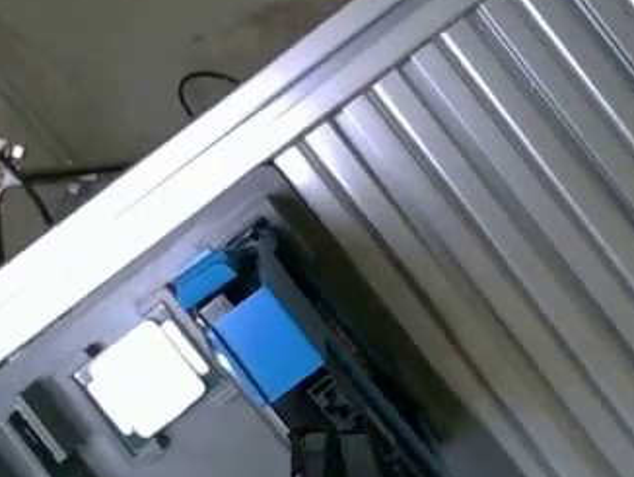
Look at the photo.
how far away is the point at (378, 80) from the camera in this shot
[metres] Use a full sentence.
Along the camera's viewing axis, the point at (378, 80) is 0.357 metres out.
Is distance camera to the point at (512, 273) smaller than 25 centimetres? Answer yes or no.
No
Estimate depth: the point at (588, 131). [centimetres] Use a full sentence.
The distance between the lens and the point at (588, 131) is 36.0 centimetres.
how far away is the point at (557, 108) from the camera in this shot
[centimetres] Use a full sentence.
The point at (557, 108) lies at roughly 36.0 centimetres from the camera.
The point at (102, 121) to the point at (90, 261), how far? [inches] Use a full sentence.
The distance of the point at (102, 121) from the point at (90, 261) is about 34.8 inches.
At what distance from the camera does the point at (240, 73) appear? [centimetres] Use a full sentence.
In this image, the depth of the point at (240, 73) is roughly 118.7 centimetres.
